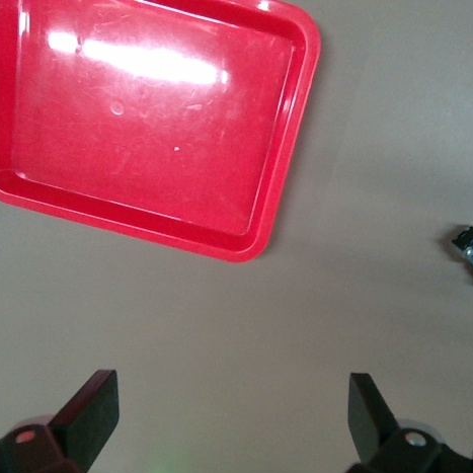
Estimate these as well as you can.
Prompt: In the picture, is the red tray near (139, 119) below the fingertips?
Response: No.

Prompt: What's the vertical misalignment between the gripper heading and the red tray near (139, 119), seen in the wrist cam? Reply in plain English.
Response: That's 0.179 metres up, gripper frame.

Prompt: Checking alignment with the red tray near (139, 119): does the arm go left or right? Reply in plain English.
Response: Should be left.

